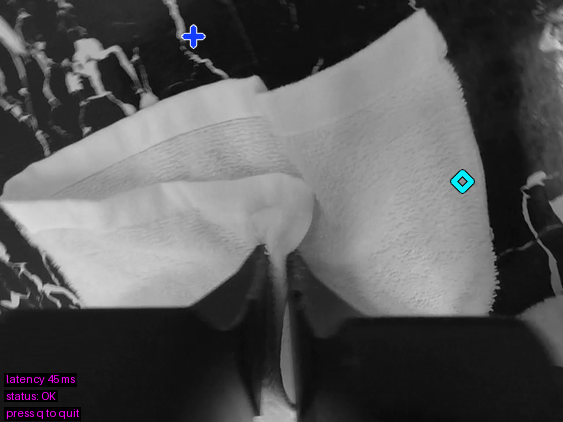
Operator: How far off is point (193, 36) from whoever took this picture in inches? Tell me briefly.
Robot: 5.1 inches, roughly.
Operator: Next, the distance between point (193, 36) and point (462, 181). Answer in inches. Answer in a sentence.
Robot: That's roughly 4.5 inches.
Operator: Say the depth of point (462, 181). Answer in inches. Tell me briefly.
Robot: 5.0 inches, roughly.
